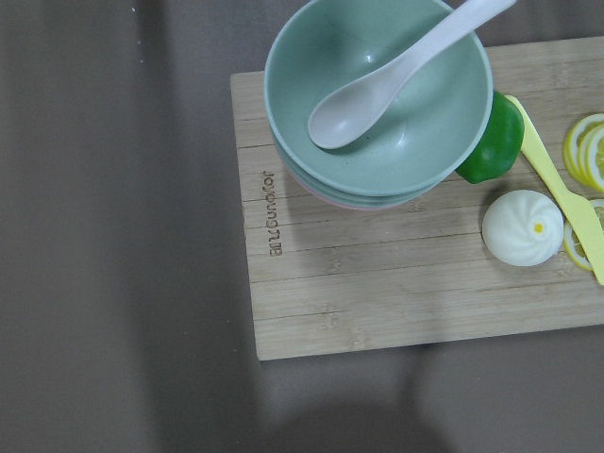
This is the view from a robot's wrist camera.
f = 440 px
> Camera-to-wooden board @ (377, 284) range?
In camera coordinates, the wooden board @ (377, 284) has a depth of 36.1 centimetres.
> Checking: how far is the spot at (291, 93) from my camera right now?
The depth of the spot at (291, 93) is 29.0 centimetres.
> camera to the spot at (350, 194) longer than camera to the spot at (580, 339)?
No.
